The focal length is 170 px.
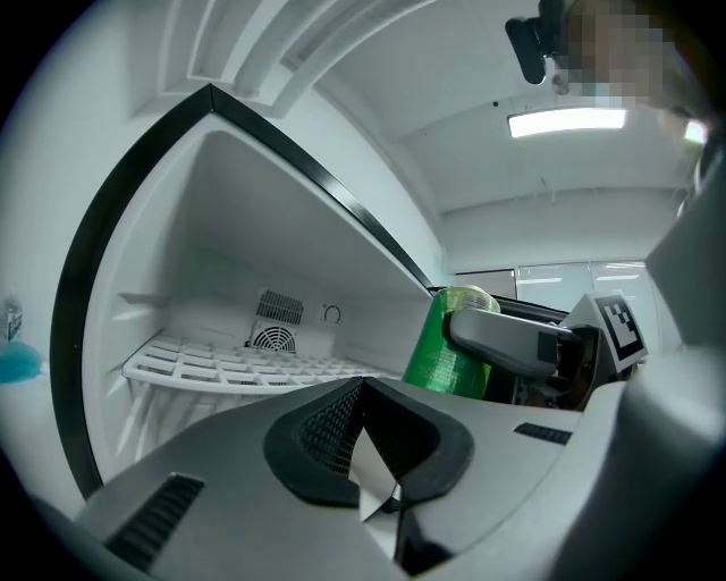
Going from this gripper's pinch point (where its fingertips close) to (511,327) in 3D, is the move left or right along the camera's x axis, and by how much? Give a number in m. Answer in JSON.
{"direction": "right", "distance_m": 0.083}

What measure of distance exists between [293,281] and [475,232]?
2745 millimetres

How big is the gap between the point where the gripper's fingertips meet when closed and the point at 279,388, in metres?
0.084

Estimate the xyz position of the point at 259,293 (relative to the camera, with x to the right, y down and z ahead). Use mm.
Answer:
(-171, 3, 259)

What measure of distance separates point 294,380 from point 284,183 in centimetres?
17.4

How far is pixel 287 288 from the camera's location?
301 mm

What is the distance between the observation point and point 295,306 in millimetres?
315

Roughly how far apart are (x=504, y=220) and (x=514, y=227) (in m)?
0.179

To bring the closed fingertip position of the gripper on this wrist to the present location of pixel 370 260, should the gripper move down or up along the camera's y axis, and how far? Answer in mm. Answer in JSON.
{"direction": "up", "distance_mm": 90}

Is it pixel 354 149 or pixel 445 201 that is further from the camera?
pixel 445 201

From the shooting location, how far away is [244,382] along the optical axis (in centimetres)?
12.3

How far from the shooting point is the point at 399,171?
1625 millimetres

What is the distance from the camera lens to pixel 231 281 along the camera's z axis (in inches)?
8.87

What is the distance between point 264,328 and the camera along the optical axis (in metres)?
0.261

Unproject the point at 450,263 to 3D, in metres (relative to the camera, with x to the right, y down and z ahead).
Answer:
(1.325, -0.416, 2.388)

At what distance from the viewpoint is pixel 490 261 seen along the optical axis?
2015 mm

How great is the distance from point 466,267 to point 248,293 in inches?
103.40

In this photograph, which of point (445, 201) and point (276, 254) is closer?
point (276, 254)

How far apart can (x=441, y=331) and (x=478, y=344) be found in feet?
0.083

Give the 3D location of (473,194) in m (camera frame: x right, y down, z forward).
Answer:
(1.610, -1.409, 2.038)

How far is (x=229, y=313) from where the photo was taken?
0.222 m

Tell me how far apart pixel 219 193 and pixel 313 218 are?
0.274 feet

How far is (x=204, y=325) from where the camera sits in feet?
0.634

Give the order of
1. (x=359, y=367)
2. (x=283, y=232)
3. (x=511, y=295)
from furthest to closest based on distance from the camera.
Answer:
(x=511, y=295), (x=359, y=367), (x=283, y=232)

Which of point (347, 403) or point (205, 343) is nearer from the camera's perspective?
point (347, 403)

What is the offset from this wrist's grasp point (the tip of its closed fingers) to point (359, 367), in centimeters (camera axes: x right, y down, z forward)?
(-1.5, 9.3, 20.6)

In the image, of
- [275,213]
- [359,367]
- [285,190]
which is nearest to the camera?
[285,190]
